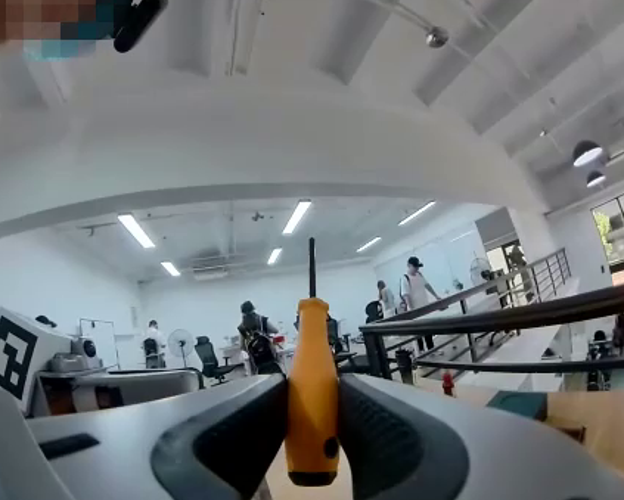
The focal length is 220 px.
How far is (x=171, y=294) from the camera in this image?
505.6 cm

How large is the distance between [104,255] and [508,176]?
8.51 meters

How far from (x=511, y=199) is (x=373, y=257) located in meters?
3.53

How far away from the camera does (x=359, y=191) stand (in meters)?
2.02

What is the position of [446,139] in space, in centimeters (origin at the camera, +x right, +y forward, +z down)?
(193.1, 281.0, -162.8)

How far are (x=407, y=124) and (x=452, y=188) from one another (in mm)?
971

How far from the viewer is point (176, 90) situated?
160.1 centimetres

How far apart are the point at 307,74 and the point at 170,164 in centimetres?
180.7

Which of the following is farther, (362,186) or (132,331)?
(132,331)

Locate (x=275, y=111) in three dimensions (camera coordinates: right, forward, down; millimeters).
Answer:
(-330, 1861, -1264)

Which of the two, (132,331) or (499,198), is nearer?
(499,198)

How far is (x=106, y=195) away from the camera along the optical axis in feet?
3.87

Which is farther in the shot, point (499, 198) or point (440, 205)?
point (440, 205)

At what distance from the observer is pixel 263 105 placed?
184.2 centimetres

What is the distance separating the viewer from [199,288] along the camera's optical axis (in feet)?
17.43

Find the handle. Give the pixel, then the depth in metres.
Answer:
(312, 391), 0.095 metres

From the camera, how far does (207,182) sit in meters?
1.44

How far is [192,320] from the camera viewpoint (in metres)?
5.02
